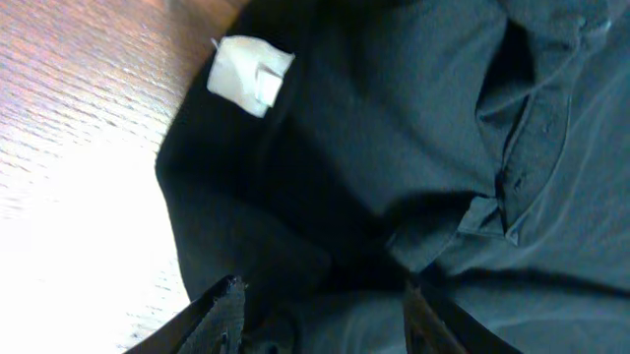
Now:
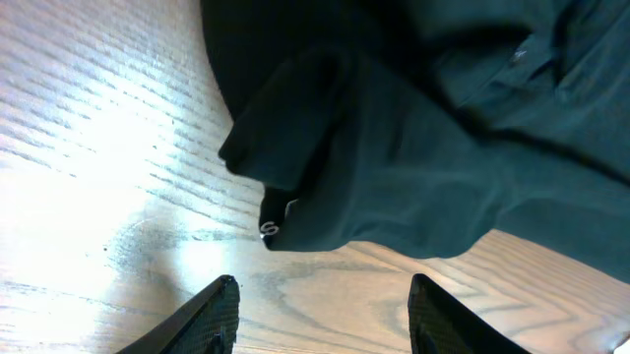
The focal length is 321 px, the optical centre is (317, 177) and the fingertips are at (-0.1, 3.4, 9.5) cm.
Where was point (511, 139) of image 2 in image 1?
[470, 280]
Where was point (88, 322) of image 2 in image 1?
out of view
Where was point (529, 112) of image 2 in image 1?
[484, 255]
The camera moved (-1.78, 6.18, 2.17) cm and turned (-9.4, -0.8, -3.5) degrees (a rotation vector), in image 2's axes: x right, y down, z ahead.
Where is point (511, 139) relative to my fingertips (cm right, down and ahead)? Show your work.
In image 1: (470, 280)
Lens distortion: small
Without the rotation = (470, 280) rotated by (9.4, 0.8, 3.5) degrees = (464, 234)
Parallax in y = 234 − 139 = 95 px
Pixels from centre = 234 − 177 = 57 px
Depth = (focal length × move down − pixels from centre × move ahead) / parallax = (321 × 6.18 − 57 × 2.17) / 95 = (1983.78 − 123.69) / 95 = 1860.09 / 95 = 19.6 cm
Right of the camera ≈ 12.0 cm
Down from the camera ≈ -2.4 cm
Offset = (right, down, depth) − fingertips = (12.0, -2.4, 19.6) − (-0.1, 3.4, 9.5) = (12.1, -5.8, 10.1) cm
Between the fingers? no
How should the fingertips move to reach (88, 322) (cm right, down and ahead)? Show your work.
In image 1: out of view, so can't triangulate
Depth ≈ 18.7 cm
Right of the camera ≈ -13.6 cm
Down from the camera ≈ 8.5 cm
Offset = (right, down, depth) − fingertips = (-13.6, 8.5, 18.7) − (-0.1, 3.4, 9.5) = (-13.5, 5.1, 9.2) cm
Between the fingers? no
